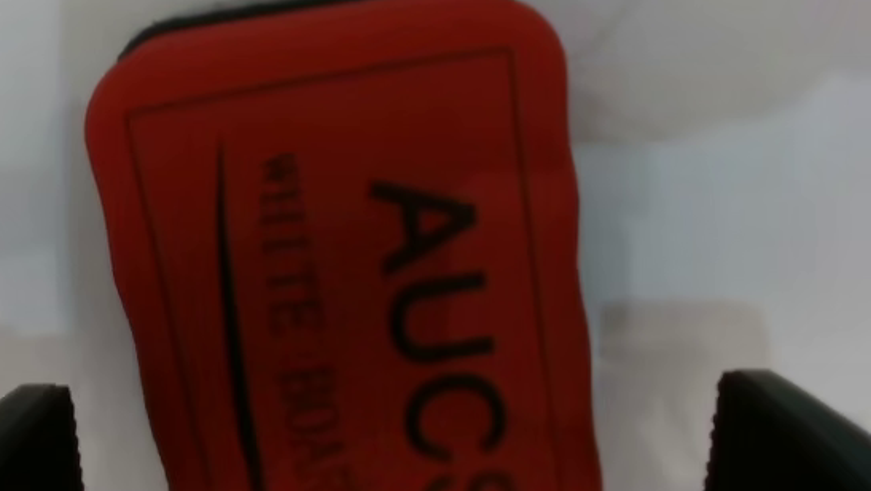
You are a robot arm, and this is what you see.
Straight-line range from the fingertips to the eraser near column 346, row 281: 2.4cm.
